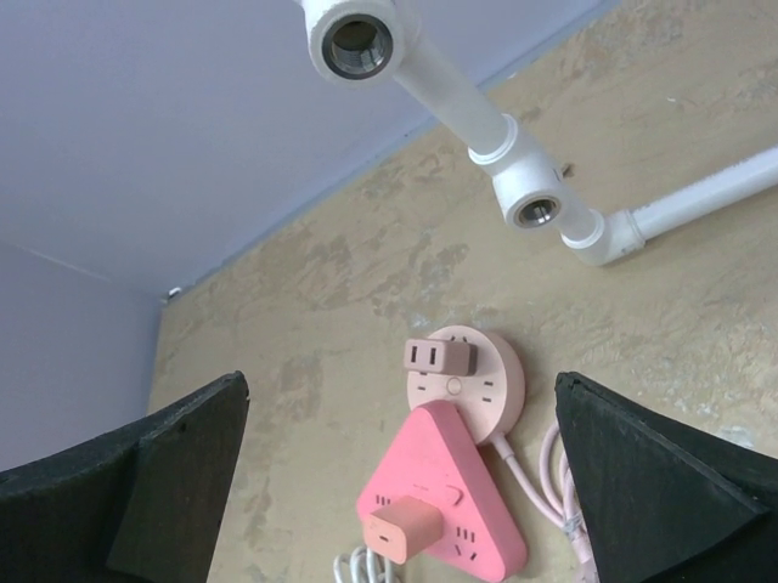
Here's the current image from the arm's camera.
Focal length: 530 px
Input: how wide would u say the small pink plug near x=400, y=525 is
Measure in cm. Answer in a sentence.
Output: The real width of the small pink plug near x=400, y=525 is roughly 6 centimeters.
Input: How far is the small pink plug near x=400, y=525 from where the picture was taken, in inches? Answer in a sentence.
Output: The small pink plug near x=400, y=525 lies at roughly 15 inches from the camera.
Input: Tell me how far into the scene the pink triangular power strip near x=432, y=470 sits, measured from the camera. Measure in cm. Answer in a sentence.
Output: The pink triangular power strip near x=432, y=470 appears at a camera distance of 40 centimeters.
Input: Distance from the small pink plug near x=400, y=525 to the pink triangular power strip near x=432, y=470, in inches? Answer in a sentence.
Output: distance from the pink triangular power strip near x=432, y=470 to the small pink plug near x=400, y=525 is roughly 2 inches
